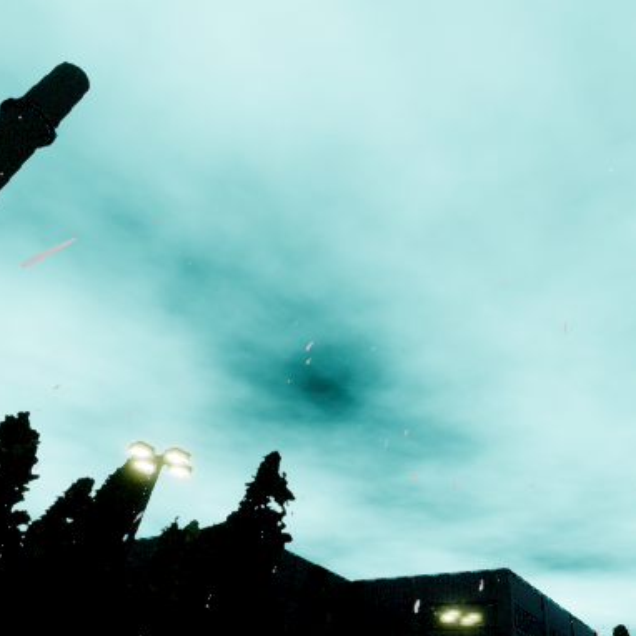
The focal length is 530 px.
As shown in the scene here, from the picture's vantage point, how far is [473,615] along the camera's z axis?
33139 mm

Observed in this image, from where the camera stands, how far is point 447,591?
45120mm

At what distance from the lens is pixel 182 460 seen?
20419mm

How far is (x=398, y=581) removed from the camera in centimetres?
4862

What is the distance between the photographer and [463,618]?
3431cm

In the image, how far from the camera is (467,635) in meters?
42.0
